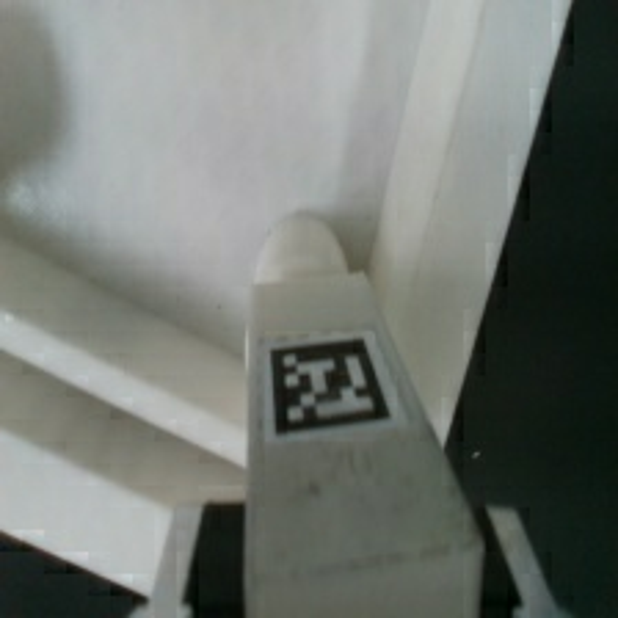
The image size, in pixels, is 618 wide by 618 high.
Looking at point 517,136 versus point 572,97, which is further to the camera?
point 572,97

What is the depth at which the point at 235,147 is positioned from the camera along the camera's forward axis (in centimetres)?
13.6

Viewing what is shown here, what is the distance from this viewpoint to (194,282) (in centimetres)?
14.5

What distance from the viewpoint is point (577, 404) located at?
0.541 feet

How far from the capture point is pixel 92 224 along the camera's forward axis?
0.457ft

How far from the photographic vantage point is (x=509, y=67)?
0.110 m

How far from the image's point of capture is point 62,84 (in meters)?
0.130

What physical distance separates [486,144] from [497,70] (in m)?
0.011

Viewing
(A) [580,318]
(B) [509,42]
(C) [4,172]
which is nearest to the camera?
(B) [509,42]

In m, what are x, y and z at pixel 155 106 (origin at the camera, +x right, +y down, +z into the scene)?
(-0.048, -0.034, 0.133)

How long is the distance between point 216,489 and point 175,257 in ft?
0.150

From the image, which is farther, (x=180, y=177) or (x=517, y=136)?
(x=180, y=177)

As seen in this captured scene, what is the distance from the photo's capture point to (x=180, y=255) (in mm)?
143

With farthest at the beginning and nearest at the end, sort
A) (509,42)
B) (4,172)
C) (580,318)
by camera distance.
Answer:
(580,318) → (4,172) → (509,42)

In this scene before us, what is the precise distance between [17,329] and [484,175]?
12.9 cm

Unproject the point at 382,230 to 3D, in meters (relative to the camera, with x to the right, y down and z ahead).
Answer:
(0.022, -0.013, 0.138)

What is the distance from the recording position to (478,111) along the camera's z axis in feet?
0.368

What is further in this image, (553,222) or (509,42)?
(553,222)

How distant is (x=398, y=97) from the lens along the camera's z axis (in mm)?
135

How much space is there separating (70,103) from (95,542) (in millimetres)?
76

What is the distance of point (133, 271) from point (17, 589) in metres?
0.096

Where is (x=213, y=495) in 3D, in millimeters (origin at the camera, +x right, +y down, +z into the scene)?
(-33, 36, 146)

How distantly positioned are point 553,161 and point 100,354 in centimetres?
14.6
